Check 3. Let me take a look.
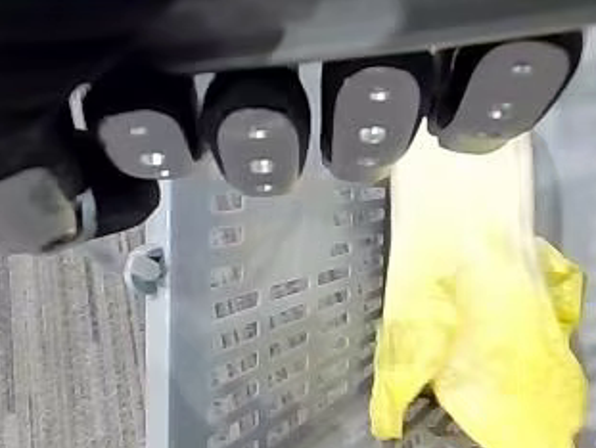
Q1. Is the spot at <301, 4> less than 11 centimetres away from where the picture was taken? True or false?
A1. True.

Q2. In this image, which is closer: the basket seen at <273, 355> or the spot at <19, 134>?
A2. spot at <19, 134>

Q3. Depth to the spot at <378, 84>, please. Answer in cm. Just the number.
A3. 8.3

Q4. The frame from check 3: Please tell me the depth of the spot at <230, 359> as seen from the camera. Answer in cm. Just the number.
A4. 25.4

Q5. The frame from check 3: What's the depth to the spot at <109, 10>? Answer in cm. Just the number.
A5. 6.0

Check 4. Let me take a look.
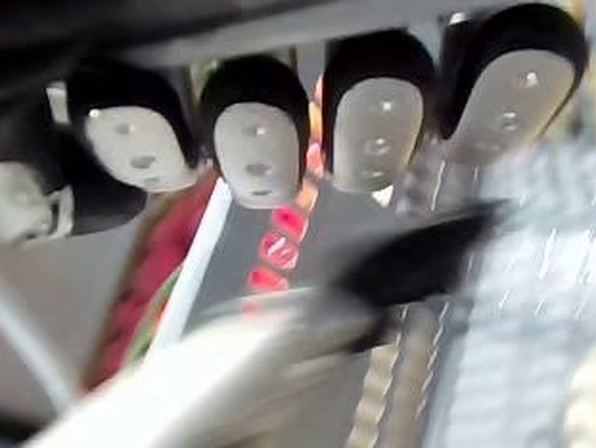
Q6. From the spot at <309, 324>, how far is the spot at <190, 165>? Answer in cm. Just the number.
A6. 7.6

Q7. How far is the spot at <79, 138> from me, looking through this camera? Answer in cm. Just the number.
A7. 8.8

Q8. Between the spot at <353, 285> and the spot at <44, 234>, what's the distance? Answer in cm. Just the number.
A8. 10.1

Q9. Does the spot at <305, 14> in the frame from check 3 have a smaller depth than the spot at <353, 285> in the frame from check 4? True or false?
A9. True.

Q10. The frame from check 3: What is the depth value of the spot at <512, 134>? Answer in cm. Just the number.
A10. 9.8

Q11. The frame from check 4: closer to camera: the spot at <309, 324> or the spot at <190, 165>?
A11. spot at <190, 165>

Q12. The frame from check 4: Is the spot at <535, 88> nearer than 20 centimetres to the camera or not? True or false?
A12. True.

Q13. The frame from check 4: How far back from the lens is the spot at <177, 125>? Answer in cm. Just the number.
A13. 8.7

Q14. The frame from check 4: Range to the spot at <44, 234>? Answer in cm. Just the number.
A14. 9.6

